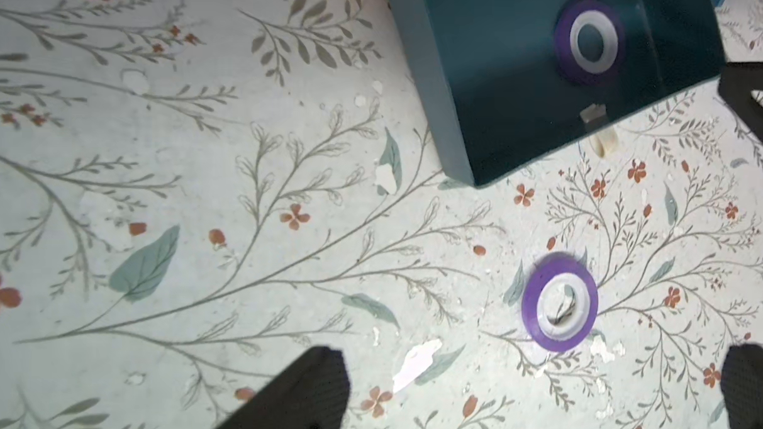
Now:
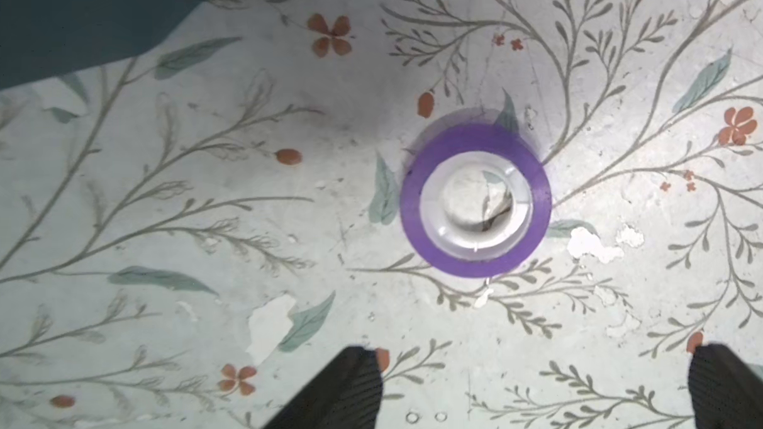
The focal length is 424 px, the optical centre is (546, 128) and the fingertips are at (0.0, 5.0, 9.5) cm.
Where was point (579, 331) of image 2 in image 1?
[582, 410]
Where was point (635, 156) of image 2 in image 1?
[630, 300]
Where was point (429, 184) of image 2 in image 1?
[546, 287]
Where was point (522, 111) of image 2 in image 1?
[590, 260]
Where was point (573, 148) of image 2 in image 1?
[606, 287]
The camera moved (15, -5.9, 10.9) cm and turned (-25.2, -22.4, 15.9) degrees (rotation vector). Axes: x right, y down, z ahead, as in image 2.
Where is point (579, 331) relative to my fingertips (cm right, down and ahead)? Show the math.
In image 1: (582, 410)
Lens distortion: small
Corrected for the turn = (582, 410) rotated by (25.2, 22.4, -15.9) degrees = (795, 170)
Shift in x = 795 - 579 = 216 px
Pixels from centre = 795 - 546 = 249 px
Depth = (focal length * move right - pixels from centre * move ahead) / shift = (424 * 15 - 249 * 10.9) / 216 = (6360 - 2714.1) / 216 = 3645.9 / 216 = 16.9 cm
Right of the camera ~ 1.4 cm
Down from the camera ~ 7.6 cm
Offset = (right, down, depth) - fingertips = (1.4, 7.6, 16.9) - (0.0, 5.0, 9.5) = (1.4, 2.6, 7.4) cm
Between the fingers? no
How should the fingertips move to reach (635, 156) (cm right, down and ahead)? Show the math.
In image 1: (630, 300)
Lens distortion: small
Corrected for the turn = (630, 300) rotated by (25.2, 22.4, -15.9) degrees = (840, 60)
Shift in x = 840 - 635 = 205 px
Pixels from centre = 840 - 546 = 294 px
Depth = (focal length * move right - pixels from centre * move ahead) / shift = (424 * 15 - 294 * 10.9) / 205 = (6360 - 3204.6) / 205 = 3155.4 / 205 = 15.4 cm
Right of the camera = (x - centre x) * depth / focal length = (635 - 546) * 15.4 / 424 = 3.2 cm
Down from the camera = (y - centre y) * depth / focal length = (156 - 128) * 15.4 / 424 = 1.0 cm
Offset = (right, down, depth) - fingertips = (3.2, 1.0, 15.4) - (0.0, 5.0, 9.5) = (3.2, -4.0, 5.9) cm
Between the fingers? no
